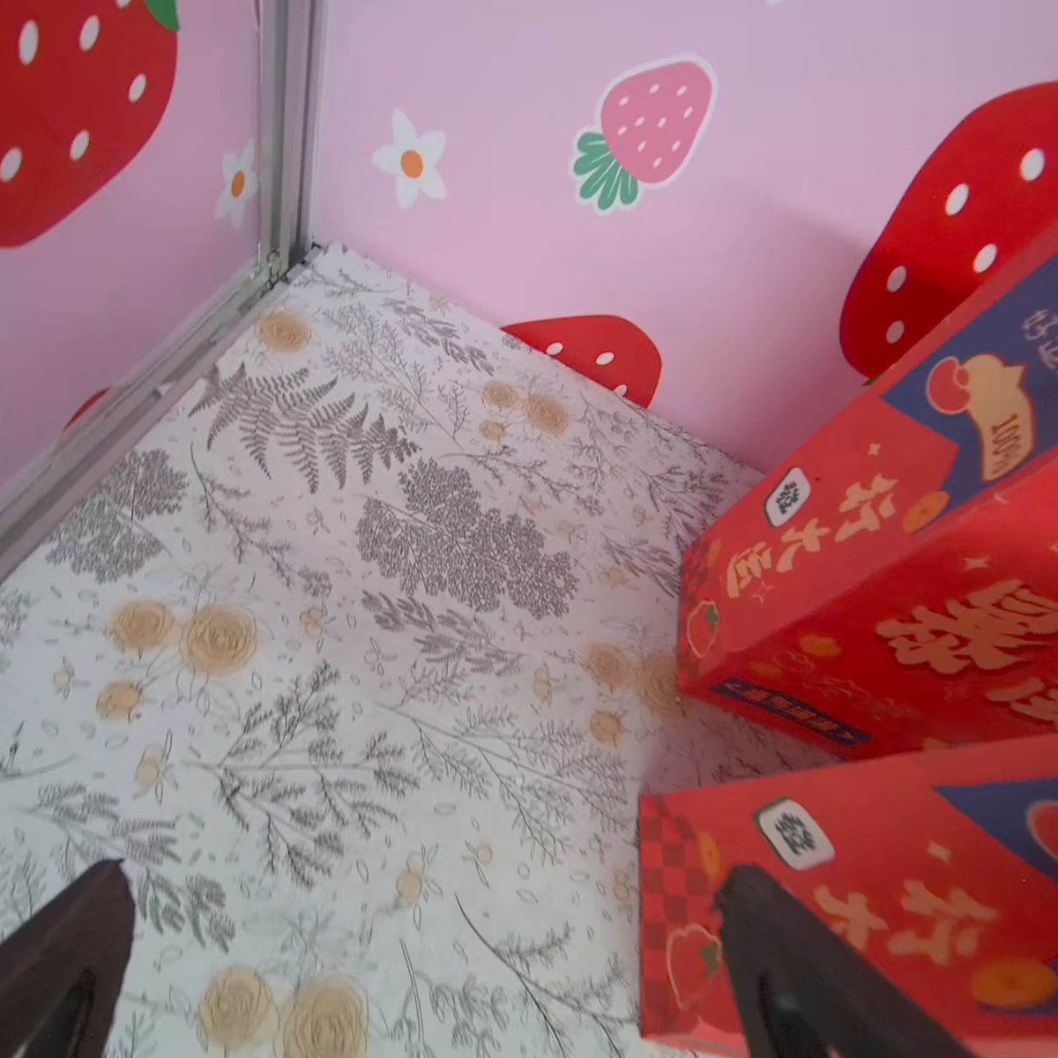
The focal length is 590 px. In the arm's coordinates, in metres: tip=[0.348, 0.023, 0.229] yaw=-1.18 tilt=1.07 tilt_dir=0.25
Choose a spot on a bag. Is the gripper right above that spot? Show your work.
Bag: pixel (944, 879)
Going straight down, the gripper lands at: (320, 936)
Gap right in the picture ≈ 0.182 m
Gap up in the picture ≈ 0.011 m
Picture right, in the arm's axes = (cos(yaw), sin(yaw)) = (cos(-1.18), sin(-1.18)) = (0.381, -0.925)
Picture up, in the arm's axes = (-sin(yaw), cos(yaw)) = (0.925, 0.381)
Move = gap right · picture right + gap up · picture up = 0.182 · (0.381, -0.925) + 0.011 · (0.925, 0.381) = (0.080, -0.164) m
New position = tip + move = (0.348, 0.023) + (0.080, -0.164) = (0.428, -0.141) m
Length of the move = √(0.080² + (-0.164)²) = 0.182 m
Lined up (within 0.02 m)? 0.182 ≥ 0.02, so no
